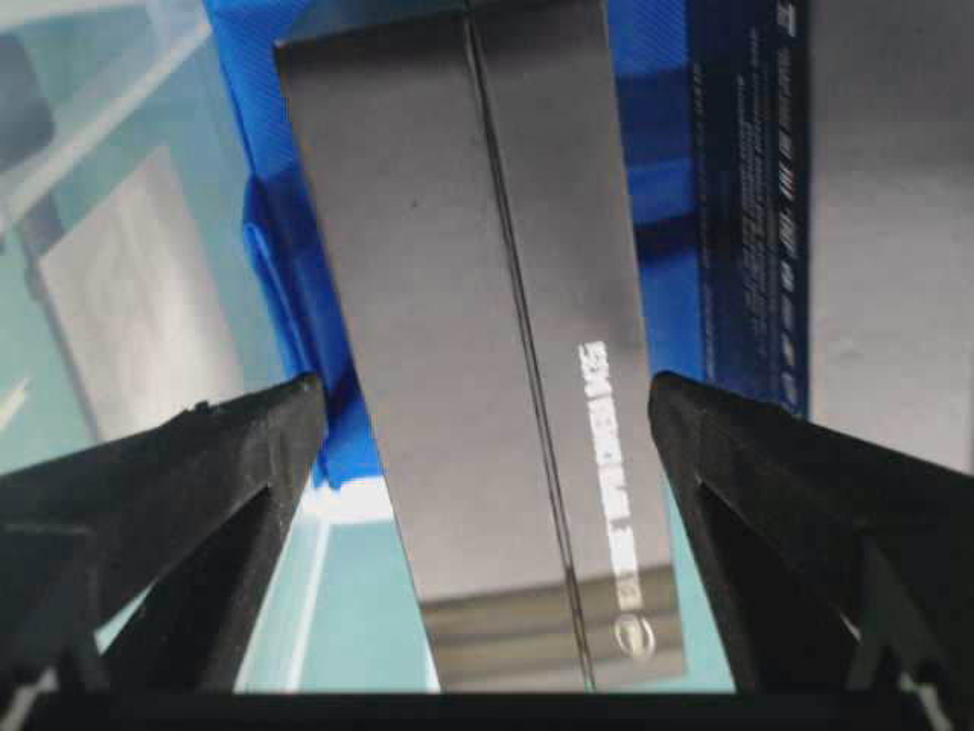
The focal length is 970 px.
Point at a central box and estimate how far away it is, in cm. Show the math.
Position in the image: (502, 383)
Endpoints: (363, 389), (642, 338)
Size in pixels = √((642 - 363)² + (389 - 338)²) = 284 px
Real size ≈ 5.0 cm
Distance from the camera = focal length × real size / size in pixels = 970 × 5.0 / 284 = 17.1 cm
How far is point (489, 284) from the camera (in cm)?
16.3
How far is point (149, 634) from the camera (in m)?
0.13
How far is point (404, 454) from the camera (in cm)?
17.7
